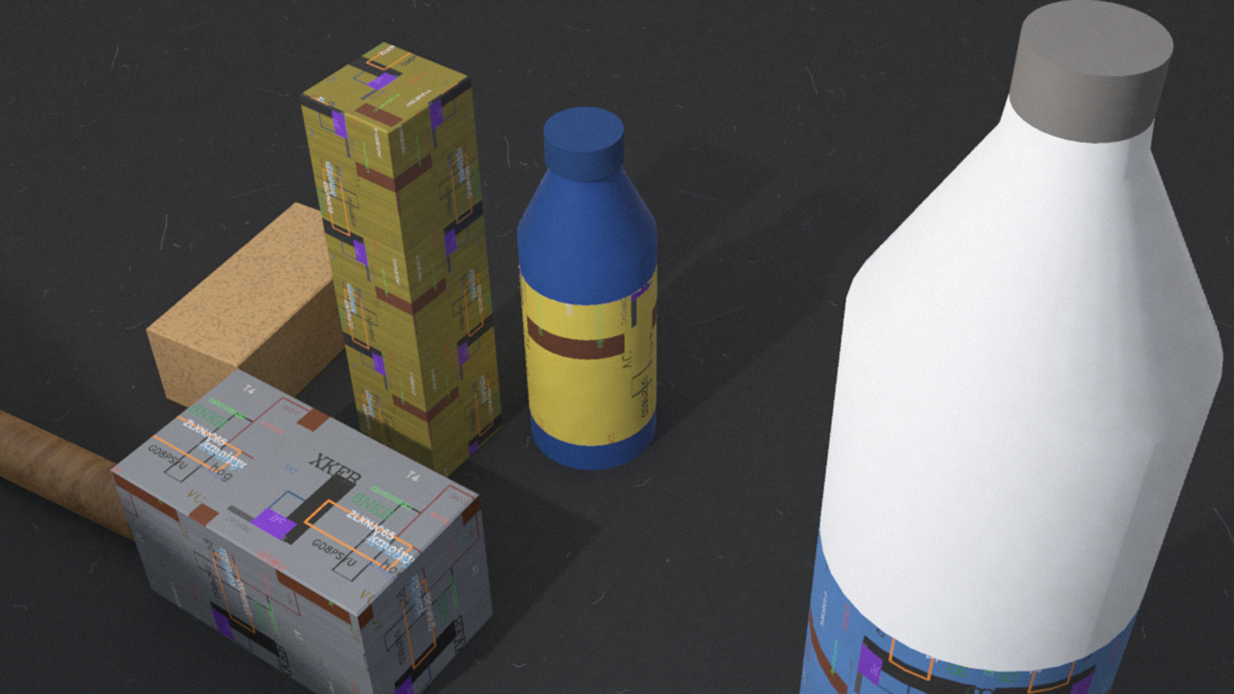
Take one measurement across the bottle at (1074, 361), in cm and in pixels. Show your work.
Real size: about 8.5 cm
Edges: (843, 334), (1220, 379)
Size in the image = sqrt((1220 - 843)^2 + (379 - 334)^2) = 380 px
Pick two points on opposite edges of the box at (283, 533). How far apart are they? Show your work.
Real size: about 14.4 cm
Edges: (131, 453), (474, 634)
Size in the image = sqrt((474 - 131)^2 + (634 - 453)^2) = 388 px
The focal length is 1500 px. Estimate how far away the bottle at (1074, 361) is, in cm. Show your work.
Distance from the camera = focal length * real size / size in the image = 1500 * 8.5 / 380 = 33.6 cm
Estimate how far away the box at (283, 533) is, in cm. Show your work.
Distance from the camera = focal length * real size / size in the image = 1500 * 14.4 / 388 = 55.7 cm
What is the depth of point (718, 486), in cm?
63.4
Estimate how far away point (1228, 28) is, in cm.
90.5
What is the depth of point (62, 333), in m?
0.71
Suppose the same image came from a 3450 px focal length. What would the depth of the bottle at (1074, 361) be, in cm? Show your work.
Distance from the camera = focal length * real size / size in the image = 3450 * 8.5 / 380 = 77.2 cm
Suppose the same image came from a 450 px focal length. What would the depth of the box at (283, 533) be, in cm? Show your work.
Distance from the camera = focal length * real size / size in the image = 450 * 14.4 / 388 = 16.7 cm
